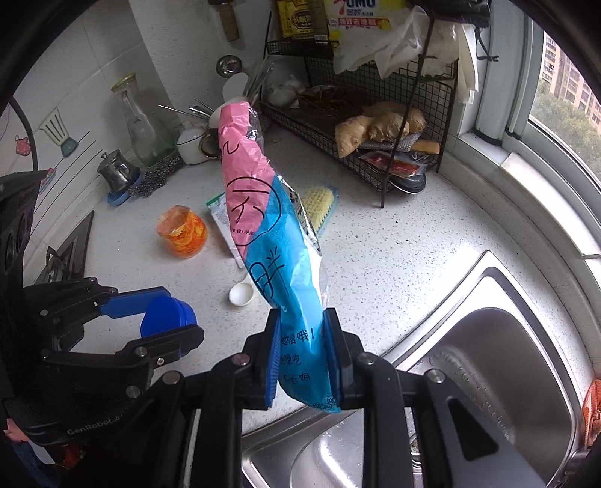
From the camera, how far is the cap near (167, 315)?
12.7cm
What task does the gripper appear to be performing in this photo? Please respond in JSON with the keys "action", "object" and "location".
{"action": "holding", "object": "plastic package", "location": "above a kitchen counter beside a sink"}
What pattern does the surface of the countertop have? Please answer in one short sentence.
The countertop has a fine speckled pattern.
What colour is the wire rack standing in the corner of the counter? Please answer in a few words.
The rack is black.
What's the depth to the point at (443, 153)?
29.1cm
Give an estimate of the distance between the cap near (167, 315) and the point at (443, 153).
41.5cm
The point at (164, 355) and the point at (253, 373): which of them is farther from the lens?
the point at (164, 355)
